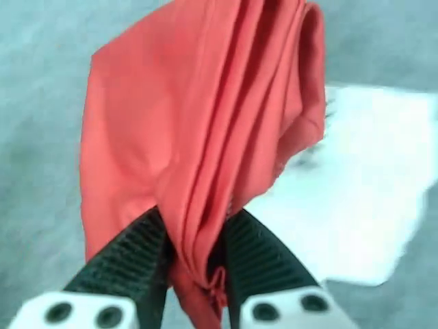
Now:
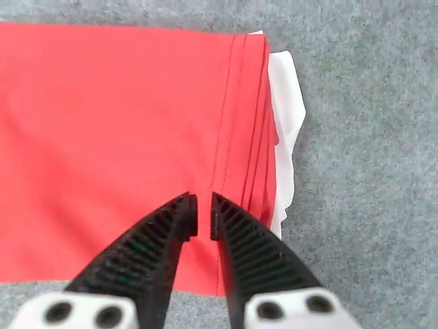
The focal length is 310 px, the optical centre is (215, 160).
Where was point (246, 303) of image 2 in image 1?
on the gripper
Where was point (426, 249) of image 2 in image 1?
out of view
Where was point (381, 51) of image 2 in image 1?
out of view
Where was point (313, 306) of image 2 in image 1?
on the gripper
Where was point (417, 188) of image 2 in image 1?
out of view
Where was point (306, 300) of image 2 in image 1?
on the gripper
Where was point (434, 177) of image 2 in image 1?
out of view
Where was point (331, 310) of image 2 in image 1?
on the gripper
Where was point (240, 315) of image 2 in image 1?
on the gripper
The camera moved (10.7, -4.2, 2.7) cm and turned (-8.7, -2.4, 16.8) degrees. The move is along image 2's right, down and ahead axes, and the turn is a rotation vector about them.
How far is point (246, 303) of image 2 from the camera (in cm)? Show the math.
In image 1: it moves with the camera, so can't triangulate
Depth: about 7.9 cm
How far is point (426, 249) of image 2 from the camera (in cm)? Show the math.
In image 1: out of view, so can't triangulate
Depth: about 23.5 cm
